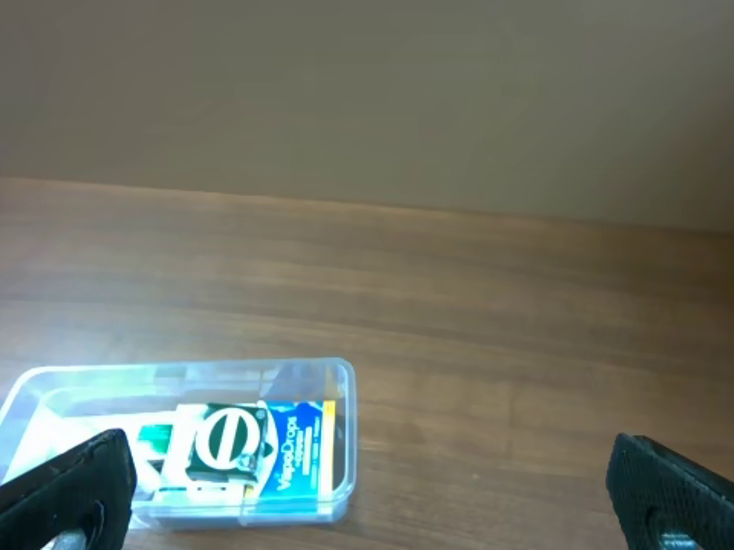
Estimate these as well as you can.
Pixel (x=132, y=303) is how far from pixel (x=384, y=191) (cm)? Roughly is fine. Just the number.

38

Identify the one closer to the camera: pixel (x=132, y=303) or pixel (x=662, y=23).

pixel (x=662, y=23)

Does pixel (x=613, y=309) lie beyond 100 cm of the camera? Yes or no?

No

